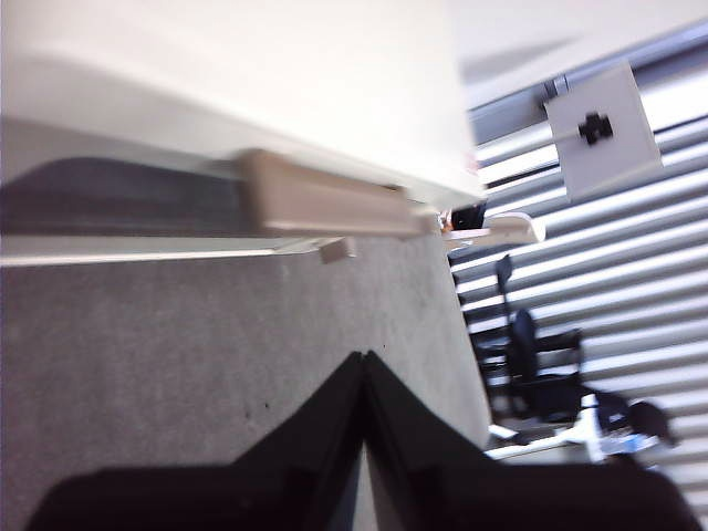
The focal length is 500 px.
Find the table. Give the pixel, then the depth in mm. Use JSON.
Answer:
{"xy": [167, 333], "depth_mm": 352}

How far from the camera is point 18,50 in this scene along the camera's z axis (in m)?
0.091

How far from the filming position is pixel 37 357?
27.2cm

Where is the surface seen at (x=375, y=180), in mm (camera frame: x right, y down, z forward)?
(7, -42, 246)

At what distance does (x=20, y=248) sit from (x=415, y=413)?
0.713 ft

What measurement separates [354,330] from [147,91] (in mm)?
486

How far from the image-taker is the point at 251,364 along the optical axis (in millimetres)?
419

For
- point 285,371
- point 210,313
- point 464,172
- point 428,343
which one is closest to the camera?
point 464,172

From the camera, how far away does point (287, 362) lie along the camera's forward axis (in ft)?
1.514

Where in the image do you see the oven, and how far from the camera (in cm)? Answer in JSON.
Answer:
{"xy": [222, 77], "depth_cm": 13.5}

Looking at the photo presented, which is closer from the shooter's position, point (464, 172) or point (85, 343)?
point (85, 343)

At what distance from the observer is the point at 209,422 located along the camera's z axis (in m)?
0.365

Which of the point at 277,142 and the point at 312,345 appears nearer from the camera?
the point at 277,142

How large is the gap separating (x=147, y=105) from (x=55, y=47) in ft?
0.096

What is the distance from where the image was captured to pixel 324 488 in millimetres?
76

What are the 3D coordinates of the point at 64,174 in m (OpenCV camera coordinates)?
(-0.091, -0.028, 0.154)

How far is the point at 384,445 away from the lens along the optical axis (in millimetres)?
89

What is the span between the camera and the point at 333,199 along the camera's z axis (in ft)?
0.661

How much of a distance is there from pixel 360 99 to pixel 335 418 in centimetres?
16.0
